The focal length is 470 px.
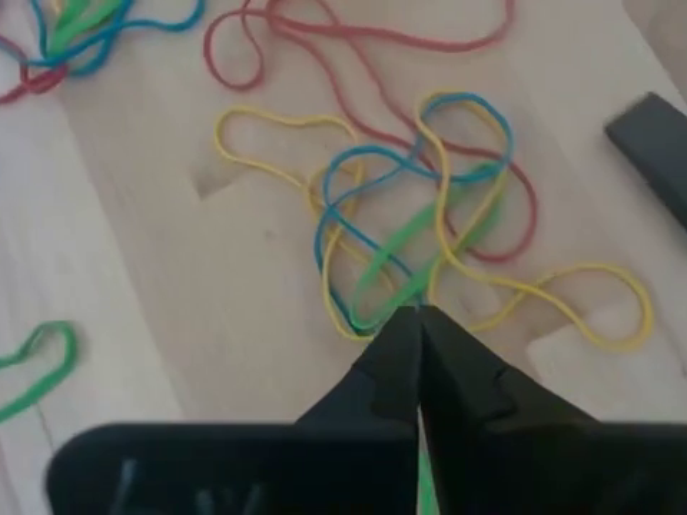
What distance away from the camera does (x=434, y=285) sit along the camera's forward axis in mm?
179

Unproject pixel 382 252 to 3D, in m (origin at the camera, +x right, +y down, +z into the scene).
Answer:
(0.016, -0.002, 0.183)

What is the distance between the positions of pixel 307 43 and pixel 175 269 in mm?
114

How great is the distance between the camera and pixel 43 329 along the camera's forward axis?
22.5cm

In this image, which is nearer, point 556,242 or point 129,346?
point 556,242

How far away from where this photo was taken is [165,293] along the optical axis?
0.688ft

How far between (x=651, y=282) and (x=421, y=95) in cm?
11.2

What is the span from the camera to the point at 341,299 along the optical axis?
0.619 feet

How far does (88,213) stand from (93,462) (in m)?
0.217

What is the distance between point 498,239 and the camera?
174 mm

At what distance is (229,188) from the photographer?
0.206m

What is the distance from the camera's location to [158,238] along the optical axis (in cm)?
21.3

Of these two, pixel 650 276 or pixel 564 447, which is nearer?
pixel 564 447

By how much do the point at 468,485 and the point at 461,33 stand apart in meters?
0.173

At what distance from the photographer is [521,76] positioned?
0.177 meters

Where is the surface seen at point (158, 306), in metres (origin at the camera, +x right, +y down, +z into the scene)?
(-0.081, 0.022, 0.210)

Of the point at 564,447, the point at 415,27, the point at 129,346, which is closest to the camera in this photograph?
the point at 564,447

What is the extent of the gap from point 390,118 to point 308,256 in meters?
0.066

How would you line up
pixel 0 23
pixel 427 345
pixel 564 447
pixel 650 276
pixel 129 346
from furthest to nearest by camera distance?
pixel 0 23, pixel 129 346, pixel 650 276, pixel 427 345, pixel 564 447

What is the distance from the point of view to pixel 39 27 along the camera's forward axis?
0.782 feet

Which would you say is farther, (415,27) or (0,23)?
(0,23)

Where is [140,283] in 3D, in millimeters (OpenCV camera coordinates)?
(-90, 12, 213)

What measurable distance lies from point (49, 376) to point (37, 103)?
0.133 m
